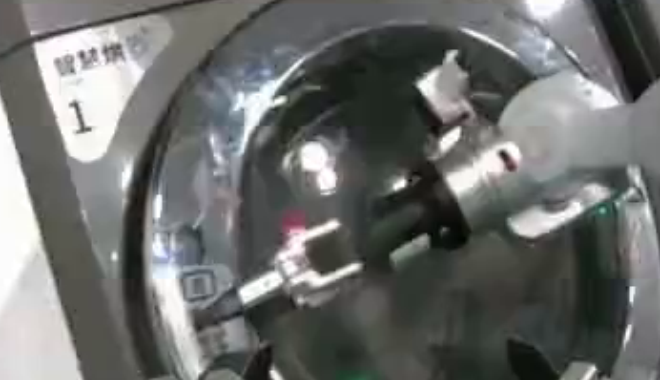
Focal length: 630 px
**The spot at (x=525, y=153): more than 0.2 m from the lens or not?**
yes

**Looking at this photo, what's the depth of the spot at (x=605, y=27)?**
around 0.836 m

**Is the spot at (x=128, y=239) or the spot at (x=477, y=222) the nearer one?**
the spot at (x=477, y=222)

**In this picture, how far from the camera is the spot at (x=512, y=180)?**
around 0.440 m

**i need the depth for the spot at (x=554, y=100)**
around 0.451 m

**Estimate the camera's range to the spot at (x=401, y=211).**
around 0.450 m

